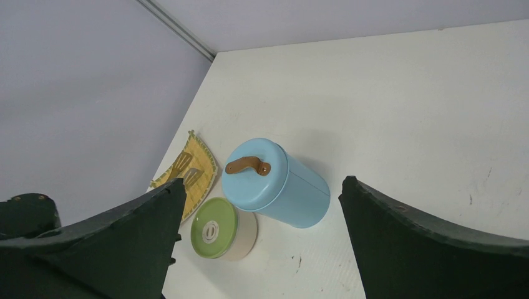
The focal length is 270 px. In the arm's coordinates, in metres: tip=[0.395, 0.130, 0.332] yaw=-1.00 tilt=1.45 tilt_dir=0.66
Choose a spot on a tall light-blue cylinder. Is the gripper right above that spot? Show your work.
Tall light-blue cylinder: pixel (281, 184)
Spot straight below the gripper: (404, 259)
Error right in the picture ~ -0.099 m
Error up in the picture ~ 0.086 m
Picture right, in the arm's axes = (cos(yaw), sin(yaw)) = (cos(-1.00), sin(-1.00)) = (0.540, -0.841)
Picture up, in the arm's axes = (-sin(yaw), cos(yaw)) = (0.841, 0.540)
Move = error right * picture right + error up * picture up = -0.099 * (0.540, -0.841) + 0.086 * (0.841, 0.540) = (0.019, 0.130) m
Goal = tip + move = (0.395, 0.130) + (0.019, 0.130) = (0.414, 0.260) m
Distance to move = sqrt(0.019**2 + 0.130**2) = 0.131 m
Lined up (within 0.02 m)? 0.131 >= 0.02, so no
